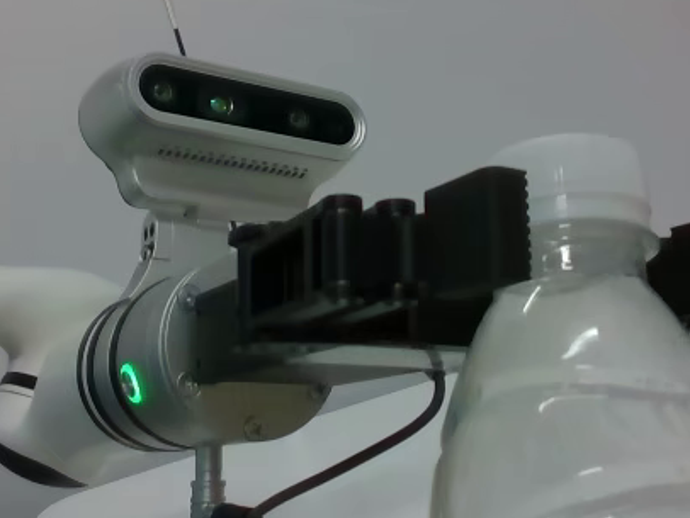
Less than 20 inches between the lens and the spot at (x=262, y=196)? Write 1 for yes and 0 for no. 1
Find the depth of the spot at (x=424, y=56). In this image, the depth of the spot at (x=424, y=56) is roughly 30.2 inches.
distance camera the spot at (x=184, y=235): The image puts the spot at (x=184, y=235) at a depth of 12.9 inches.
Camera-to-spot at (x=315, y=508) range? The estimated depth of the spot at (x=315, y=508) from the camera is 24.8 inches.
